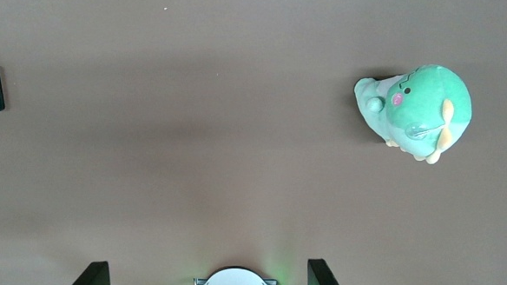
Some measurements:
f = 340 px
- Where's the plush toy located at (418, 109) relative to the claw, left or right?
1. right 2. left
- 1.
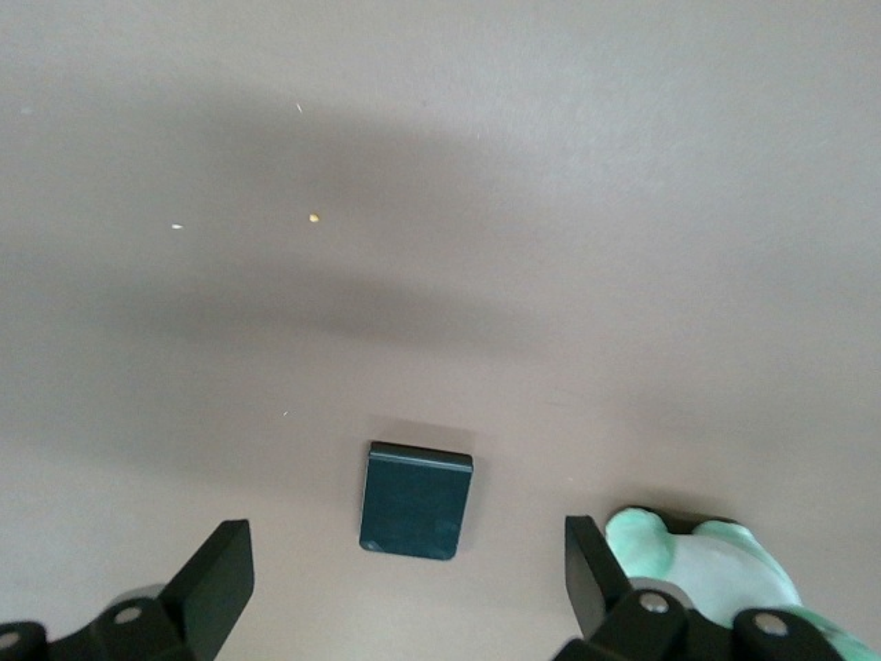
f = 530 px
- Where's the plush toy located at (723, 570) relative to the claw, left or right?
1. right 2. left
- 1.
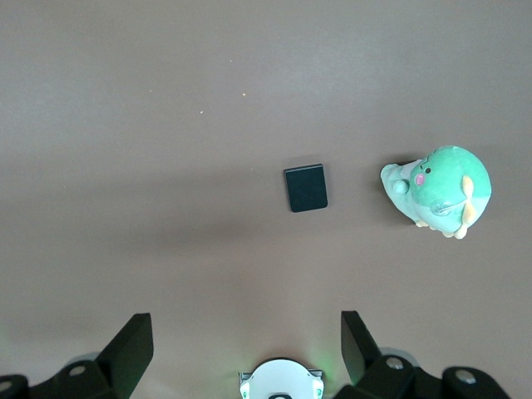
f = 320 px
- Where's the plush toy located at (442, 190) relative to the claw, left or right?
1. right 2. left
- 1.
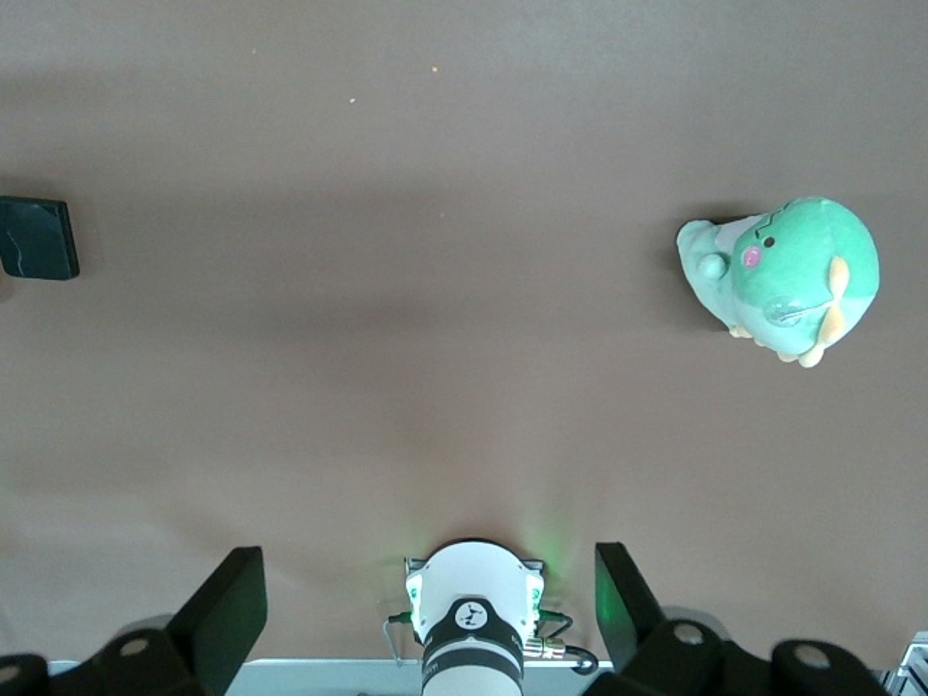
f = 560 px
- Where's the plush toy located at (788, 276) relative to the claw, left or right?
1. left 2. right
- 2.
